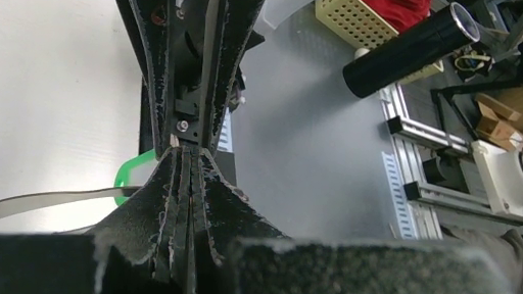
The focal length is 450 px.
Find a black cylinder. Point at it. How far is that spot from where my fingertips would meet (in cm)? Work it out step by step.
Where the fingertips would meet: pixel (191, 158), depth: about 14.9 cm
Black cylinder: pixel (443, 33), depth: about 66.4 cm
Ahead = object depth - fingertip depth = 66.4 - 14.9 = 51.5 cm
Right of the fingertips: about 37.5 cm
Down from the fingertips: about -12.4 cm
Straight-line distance = sqrt(ahead^2 + right^2 + down^2) = sqrt(51.5^2 + 37.5^2 + (-12.4)^2) = 64.9 cm
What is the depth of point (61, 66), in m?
0.479
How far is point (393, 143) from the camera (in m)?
0.803
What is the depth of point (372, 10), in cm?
78.2
